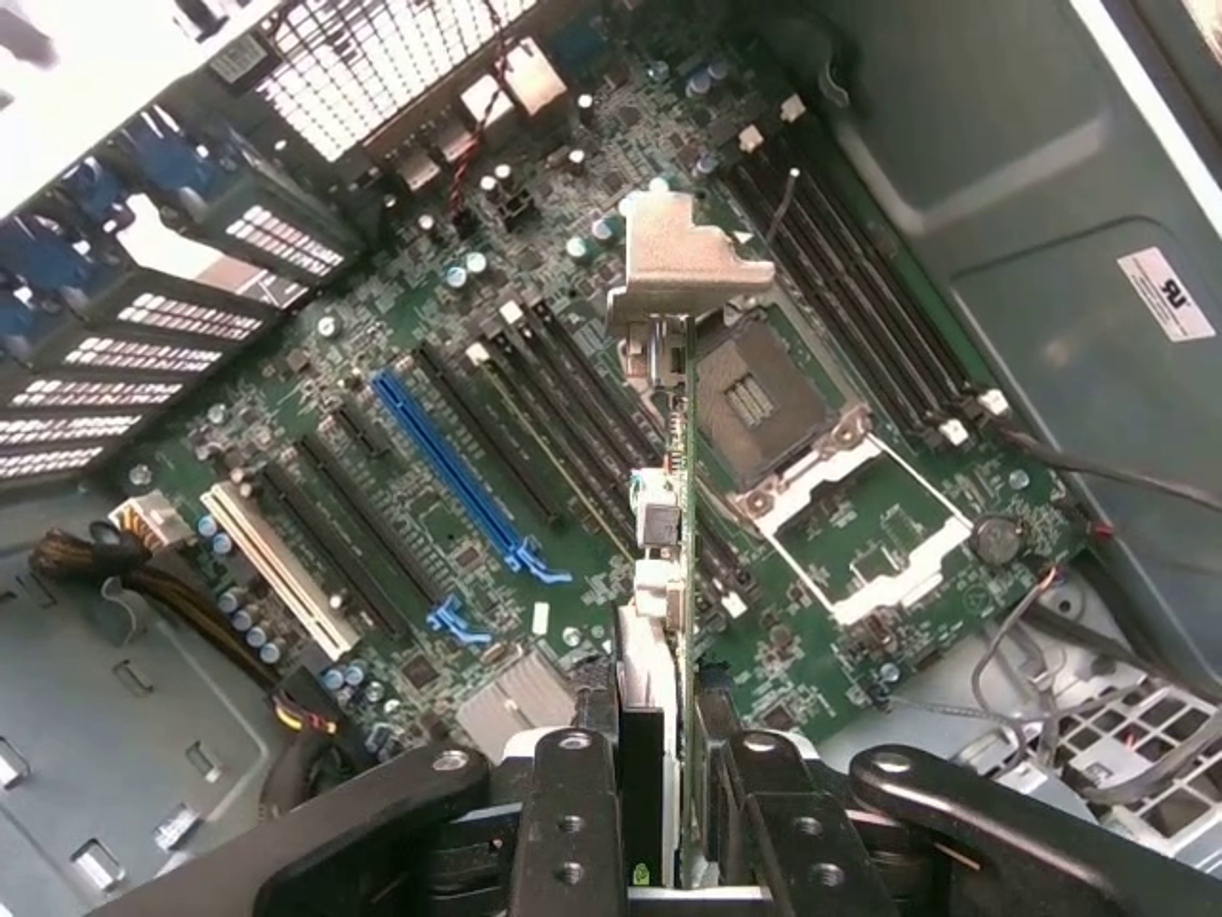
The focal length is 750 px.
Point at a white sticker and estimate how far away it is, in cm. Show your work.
Pixel: (1165, 291)
Endpoints: (1136, 253), (1194, 338)
Span in pixels = sqrt((1194 - 1136)**2 + (338 - 253)**2) = 103 px
Real span ~ 3.0 cm
Distance = focal length * real span / span in pixels = 750 * 3.0 / 103 = 21.8 cm
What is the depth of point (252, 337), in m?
0.302
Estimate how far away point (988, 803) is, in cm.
9.2
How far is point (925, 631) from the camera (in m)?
0.330
